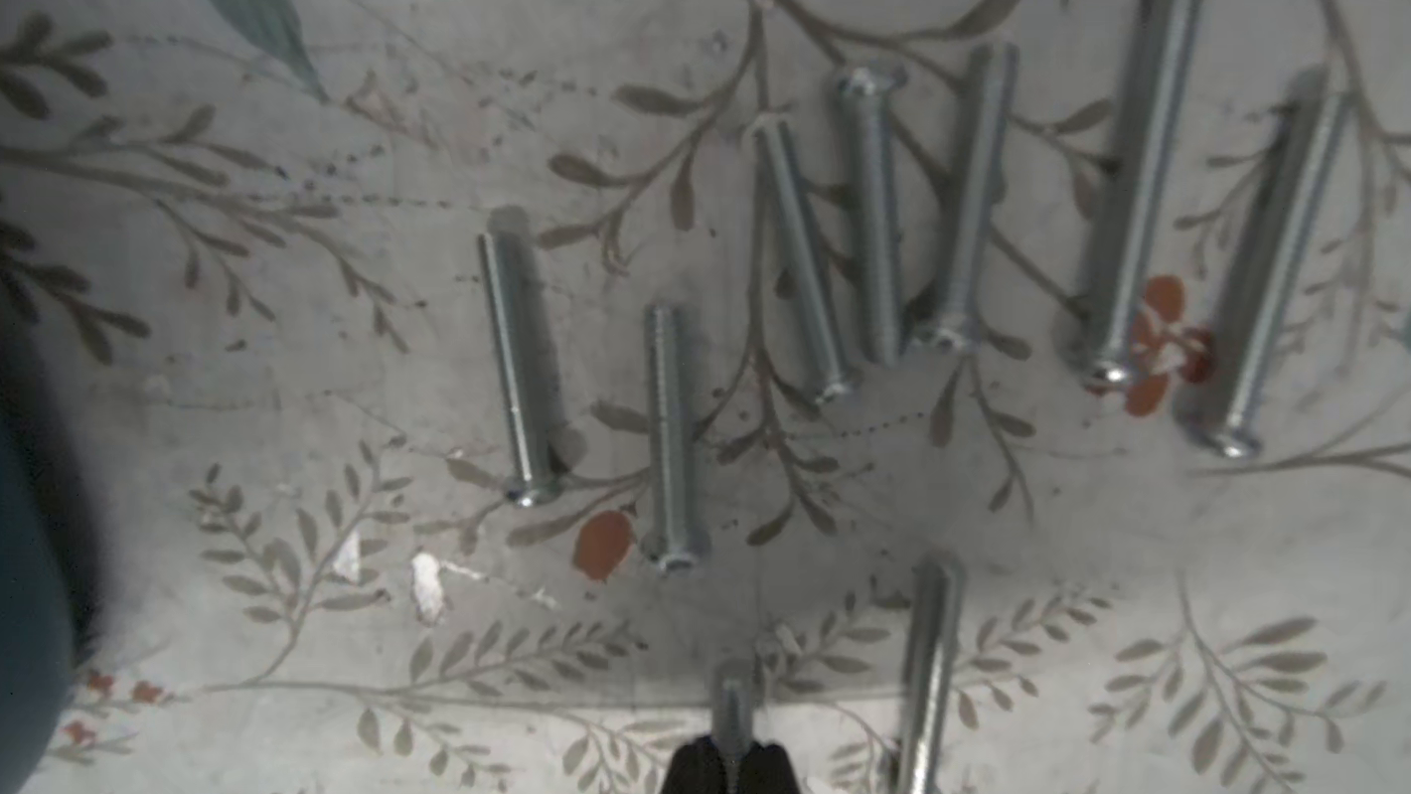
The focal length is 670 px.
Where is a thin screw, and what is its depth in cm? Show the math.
Location: (532, 488)
Opposite edges: (505, 235), (533, 505)
Apparent size = sqrt((533 - 505)**2 + (505 - 235)**2) = 271 px
Actual size ~ 3.4 cm
Distance = focal length * actual size / apparent size = 670 * 3.4 / 271 = 8.4 cm
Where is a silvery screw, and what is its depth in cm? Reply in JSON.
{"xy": [1274, 259], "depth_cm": 8.7}
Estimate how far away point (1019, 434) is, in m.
0.10
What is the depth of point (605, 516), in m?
0.10
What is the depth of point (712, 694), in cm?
10.7
